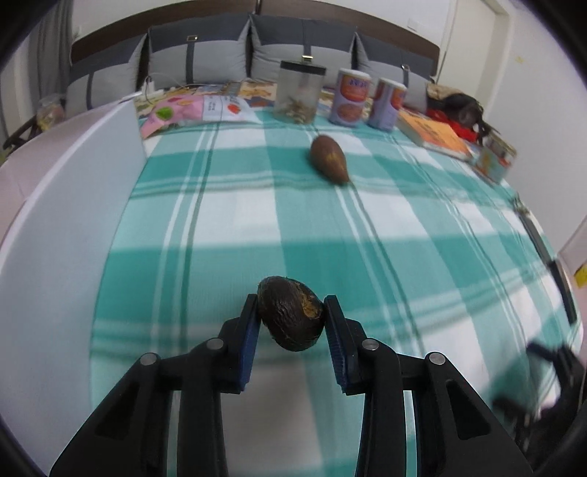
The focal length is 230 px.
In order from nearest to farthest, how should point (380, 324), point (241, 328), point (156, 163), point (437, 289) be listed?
point (241, 328), point (380, 324), point (437, 289), point (156, 163)

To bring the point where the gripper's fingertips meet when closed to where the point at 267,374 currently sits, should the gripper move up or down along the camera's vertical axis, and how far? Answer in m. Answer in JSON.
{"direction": "down", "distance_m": 0.048}

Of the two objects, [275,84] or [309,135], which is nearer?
[309,135]

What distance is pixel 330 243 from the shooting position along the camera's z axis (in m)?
0.20

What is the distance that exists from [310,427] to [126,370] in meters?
0.13

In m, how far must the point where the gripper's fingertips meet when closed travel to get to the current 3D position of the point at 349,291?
0.06

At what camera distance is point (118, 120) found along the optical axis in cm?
16.3

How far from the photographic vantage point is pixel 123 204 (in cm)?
19.7

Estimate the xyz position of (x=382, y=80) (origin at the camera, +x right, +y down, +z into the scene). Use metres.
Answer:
(0.192, -0.340, 0.354)

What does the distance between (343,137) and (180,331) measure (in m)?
0.38

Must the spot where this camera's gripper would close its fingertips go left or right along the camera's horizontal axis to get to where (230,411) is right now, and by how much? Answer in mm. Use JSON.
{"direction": "left", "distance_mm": 36}

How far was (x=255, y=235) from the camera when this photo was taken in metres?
0.20

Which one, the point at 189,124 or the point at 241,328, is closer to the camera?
the point at 241,328

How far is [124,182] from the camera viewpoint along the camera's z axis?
19.9cm

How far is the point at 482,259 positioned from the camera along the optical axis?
0.21 metres

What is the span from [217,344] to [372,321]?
0.12 meters

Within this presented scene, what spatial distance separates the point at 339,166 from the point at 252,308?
0.20 metres

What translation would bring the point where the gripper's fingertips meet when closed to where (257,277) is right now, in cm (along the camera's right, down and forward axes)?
(-2.5, -0.8, 4.1)

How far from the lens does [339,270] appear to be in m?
0.18

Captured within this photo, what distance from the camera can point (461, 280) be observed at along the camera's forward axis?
0.626 ft

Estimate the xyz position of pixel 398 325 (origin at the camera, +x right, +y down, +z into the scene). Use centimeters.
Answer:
(8.4, 6.5, 15.6)

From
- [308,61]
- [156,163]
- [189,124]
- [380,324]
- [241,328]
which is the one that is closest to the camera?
[241,328]

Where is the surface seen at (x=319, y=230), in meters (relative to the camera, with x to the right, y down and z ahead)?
(0.027, -0.011, 0.209)

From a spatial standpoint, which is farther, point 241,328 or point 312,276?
point 312,276

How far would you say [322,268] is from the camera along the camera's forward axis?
0.601 ft

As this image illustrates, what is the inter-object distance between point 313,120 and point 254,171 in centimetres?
22.7

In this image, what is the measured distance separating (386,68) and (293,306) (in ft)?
4.68
